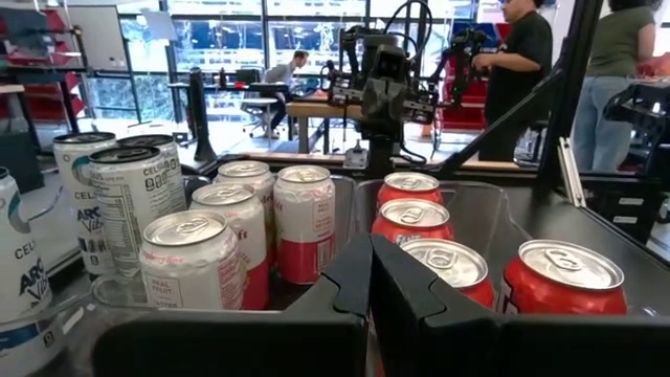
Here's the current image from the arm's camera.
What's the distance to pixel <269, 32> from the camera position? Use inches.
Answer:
146.3 inches
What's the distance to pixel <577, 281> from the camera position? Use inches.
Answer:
8.2 inches
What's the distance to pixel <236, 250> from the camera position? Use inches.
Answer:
10.6 inches
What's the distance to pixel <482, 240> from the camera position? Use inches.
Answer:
18.2 inches
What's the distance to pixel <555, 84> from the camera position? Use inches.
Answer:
27.0 inches
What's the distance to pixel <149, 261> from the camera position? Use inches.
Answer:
9.4 inches
